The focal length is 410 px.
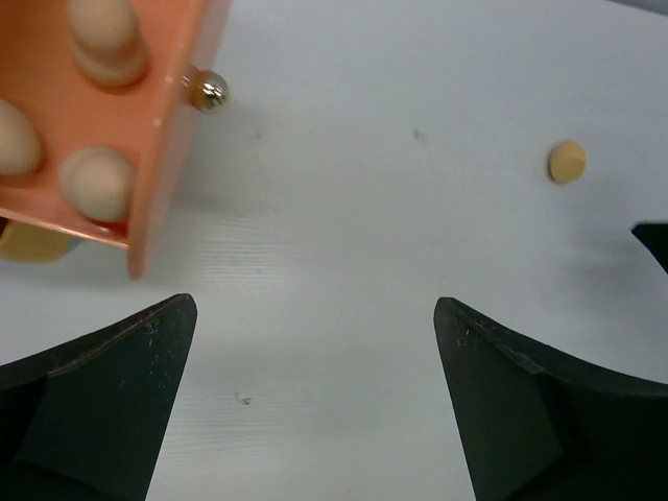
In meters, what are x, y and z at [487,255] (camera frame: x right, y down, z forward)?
(0.189, -0.002, 0.486)

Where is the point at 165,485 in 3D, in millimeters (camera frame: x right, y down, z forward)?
(-151, 210, 370)

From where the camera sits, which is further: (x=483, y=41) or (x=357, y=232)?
(x=483, y=41)

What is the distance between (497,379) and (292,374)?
1.105ft

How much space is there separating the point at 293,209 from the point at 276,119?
0.324 feet

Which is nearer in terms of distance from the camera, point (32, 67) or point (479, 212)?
point (32, 67)

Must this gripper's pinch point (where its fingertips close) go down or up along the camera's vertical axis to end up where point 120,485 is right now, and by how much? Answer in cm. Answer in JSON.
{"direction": "down", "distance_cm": 3.9}

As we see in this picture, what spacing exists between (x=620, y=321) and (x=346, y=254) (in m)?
0.39

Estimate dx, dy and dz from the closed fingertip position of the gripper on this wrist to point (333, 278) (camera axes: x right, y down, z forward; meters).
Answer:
(0.009, 0.006, 0.284)

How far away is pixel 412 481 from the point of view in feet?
1.42

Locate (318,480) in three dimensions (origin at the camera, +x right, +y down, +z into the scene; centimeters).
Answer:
(-1.1, 22.5, 40.7)

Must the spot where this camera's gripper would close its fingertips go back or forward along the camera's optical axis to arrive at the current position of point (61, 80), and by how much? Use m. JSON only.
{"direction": "forward", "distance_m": 0.058}

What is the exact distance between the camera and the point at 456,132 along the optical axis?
0.49 metres

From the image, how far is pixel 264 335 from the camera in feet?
1.34

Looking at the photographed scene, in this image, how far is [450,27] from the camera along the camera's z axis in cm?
50.7

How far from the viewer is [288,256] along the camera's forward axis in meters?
0.42

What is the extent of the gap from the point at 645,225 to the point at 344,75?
0.34 m

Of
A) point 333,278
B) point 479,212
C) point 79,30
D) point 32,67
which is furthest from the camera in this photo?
point 479,212

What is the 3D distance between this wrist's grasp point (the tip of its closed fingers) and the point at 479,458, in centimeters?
7.2

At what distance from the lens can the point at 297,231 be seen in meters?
0.43

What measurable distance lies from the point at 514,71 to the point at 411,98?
159mm

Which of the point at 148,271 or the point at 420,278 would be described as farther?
the point at 420,278

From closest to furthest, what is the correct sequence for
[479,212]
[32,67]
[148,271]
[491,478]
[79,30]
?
[491,478], [79,30], [32,67], [148,271], [479,212]

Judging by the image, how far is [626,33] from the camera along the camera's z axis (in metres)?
0.59

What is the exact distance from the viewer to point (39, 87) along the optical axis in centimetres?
20.6

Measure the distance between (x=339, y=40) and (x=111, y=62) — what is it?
13.11 inches

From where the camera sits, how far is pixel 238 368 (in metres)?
0.40
